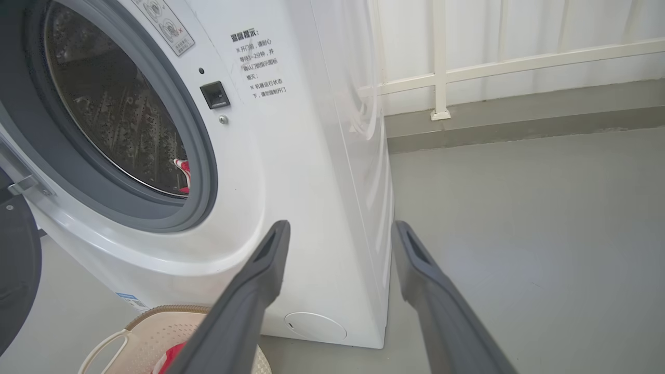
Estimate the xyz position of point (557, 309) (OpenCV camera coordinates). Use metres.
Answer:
(0.366, 0.199, 0.399)

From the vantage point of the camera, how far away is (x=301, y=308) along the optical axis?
14.49 inches

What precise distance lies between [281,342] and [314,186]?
0.391 meters

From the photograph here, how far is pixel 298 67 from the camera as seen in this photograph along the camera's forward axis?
17.2 cm

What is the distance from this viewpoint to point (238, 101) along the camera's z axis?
0.214 m

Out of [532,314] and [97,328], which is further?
[97,328]

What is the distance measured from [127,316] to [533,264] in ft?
3.037

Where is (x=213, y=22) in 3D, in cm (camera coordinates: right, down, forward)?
(-7.8, -10.9, 16.7)

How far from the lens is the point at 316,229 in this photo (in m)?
0.259

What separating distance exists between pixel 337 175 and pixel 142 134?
0.528 m

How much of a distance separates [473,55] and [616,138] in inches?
18.24

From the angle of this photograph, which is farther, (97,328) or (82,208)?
(97,328)

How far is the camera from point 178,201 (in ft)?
1.333

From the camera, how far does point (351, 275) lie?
290mm

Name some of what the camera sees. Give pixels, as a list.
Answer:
- washing machine door (18, 281)

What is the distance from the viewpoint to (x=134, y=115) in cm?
53.8

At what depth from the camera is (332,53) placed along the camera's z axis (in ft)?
0.740
